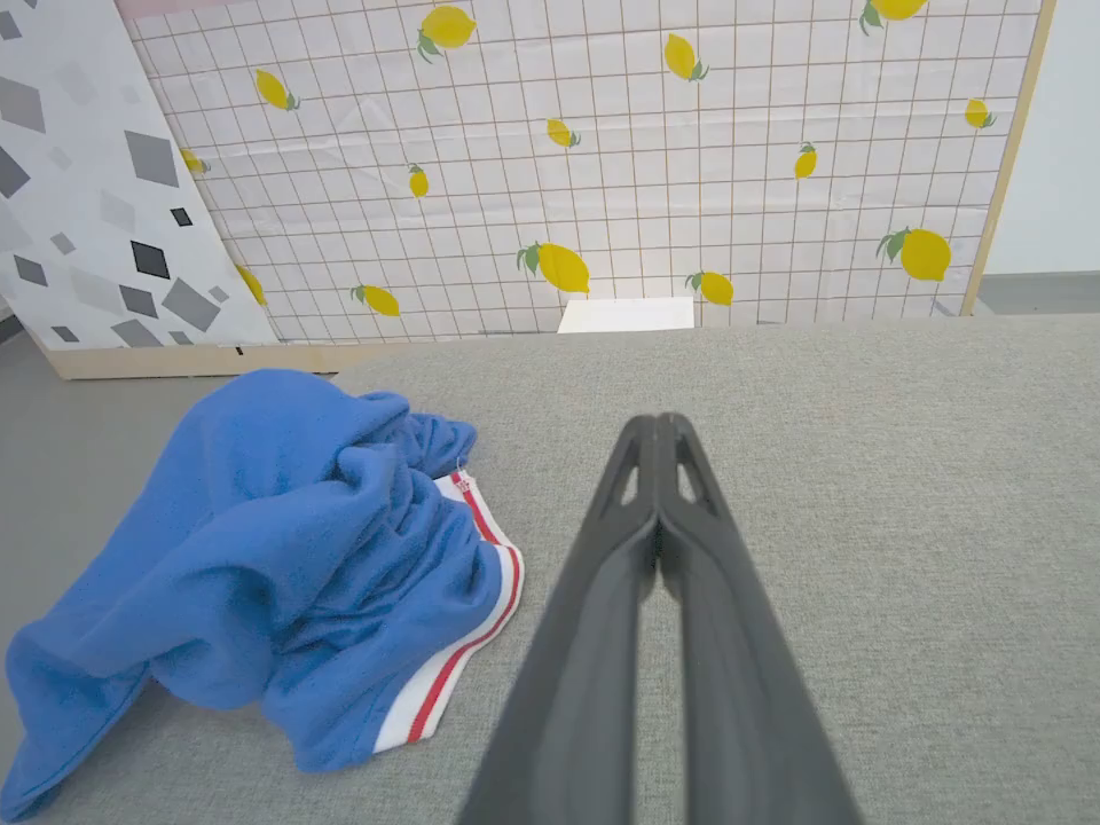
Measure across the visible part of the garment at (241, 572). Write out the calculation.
Physical size ≈ 13.1 cm
Edge pixels: (212, 393), (264, 713)
Apparent size = √((264 − 212)² + (713 − 393)²) = 324 px
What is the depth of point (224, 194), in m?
0.846
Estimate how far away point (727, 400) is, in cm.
35.1
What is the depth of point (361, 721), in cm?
20.4
